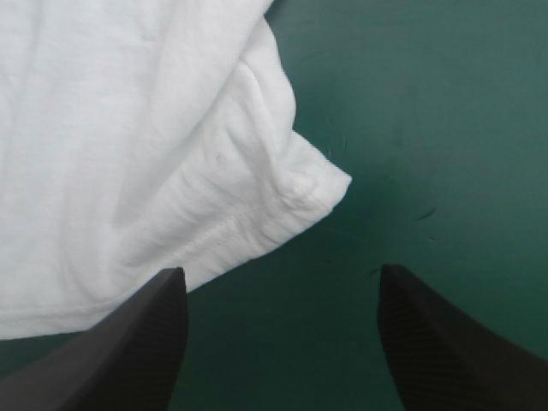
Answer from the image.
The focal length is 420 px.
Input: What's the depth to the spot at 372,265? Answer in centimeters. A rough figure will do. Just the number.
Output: 17
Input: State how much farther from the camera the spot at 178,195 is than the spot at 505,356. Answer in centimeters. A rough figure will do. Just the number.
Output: 9
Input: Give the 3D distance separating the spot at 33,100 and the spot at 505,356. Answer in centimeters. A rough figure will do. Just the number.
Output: 17
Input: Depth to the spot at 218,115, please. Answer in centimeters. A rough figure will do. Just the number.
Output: 16
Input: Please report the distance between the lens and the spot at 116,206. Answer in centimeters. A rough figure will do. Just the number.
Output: 16
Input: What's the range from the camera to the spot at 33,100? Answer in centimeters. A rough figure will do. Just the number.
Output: 16
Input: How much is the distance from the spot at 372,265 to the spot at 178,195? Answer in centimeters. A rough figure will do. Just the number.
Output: 8
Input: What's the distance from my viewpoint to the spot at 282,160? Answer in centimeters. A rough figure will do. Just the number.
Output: 16
